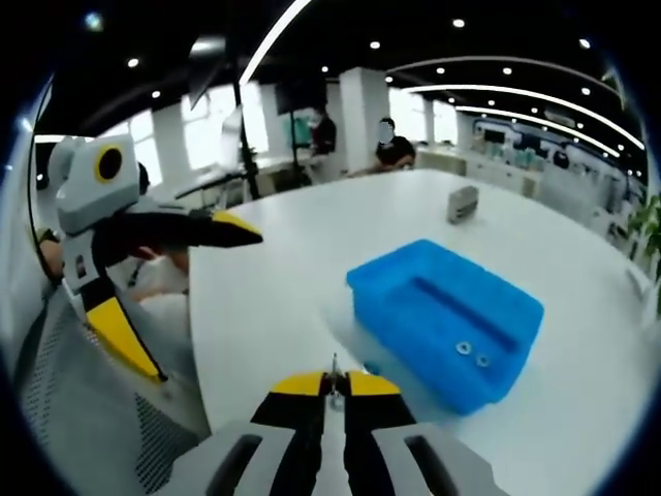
greater camera distance (pixel x=313, y=111, pixel x=490, y=122): pixel x=490, y=122
greater camera distance (pixel x=442, y=378, pixel x=453, y=158): pixel x=453, y=158
greater camera distance (pixel x=329, y=339, pixel x=331, y=262): pixel x=331, y=262
distance from camera to pixel x=385, y=143: 2.20m
pixel x=490, y=122–pixel x=385, y=143 distance: 4.64m
